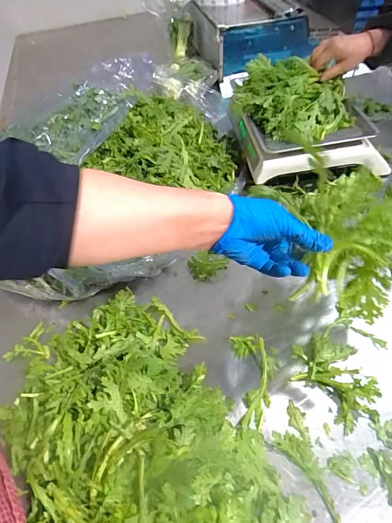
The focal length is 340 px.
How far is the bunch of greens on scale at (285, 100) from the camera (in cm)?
71.7
